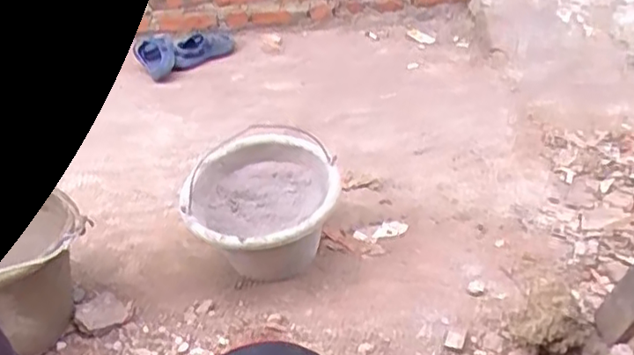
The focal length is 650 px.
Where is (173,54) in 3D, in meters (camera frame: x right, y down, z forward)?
(-0.358, -0.307, 1.620)

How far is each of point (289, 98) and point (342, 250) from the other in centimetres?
52.1

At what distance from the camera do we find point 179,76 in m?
1.567

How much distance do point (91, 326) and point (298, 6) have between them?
40.82 inches

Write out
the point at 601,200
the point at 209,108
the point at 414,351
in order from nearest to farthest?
the point at 414,351 < the point at 601,200 < the point at 209,108

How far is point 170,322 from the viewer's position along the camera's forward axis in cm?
106.3

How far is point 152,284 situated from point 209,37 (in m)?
0.783

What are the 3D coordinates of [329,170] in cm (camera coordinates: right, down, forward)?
(2.1, -1.3, 109.1)

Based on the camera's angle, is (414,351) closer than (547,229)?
Yes

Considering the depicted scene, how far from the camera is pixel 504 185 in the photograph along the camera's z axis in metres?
1.254

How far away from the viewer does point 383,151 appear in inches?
55.14

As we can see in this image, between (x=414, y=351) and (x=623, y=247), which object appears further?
(x=623, y=247)

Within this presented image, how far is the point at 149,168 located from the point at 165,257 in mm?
263

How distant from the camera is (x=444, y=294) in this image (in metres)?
1.068

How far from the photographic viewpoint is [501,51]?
1582 millimetres

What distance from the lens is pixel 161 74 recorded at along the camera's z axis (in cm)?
159.1

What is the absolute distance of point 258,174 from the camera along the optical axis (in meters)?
1.178

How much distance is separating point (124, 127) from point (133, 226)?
1.105 feet

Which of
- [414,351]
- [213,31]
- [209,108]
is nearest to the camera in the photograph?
[414,351]

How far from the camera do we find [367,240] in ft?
3.898

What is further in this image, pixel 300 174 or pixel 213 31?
pixel 213 31

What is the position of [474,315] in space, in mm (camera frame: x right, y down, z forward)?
(249, 219, 1032)

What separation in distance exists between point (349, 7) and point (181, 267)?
0.937 metres
